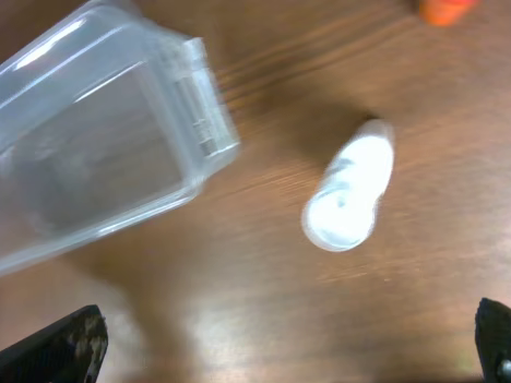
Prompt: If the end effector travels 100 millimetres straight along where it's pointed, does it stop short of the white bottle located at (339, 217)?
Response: No.

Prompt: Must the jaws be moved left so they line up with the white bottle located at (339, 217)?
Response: No.

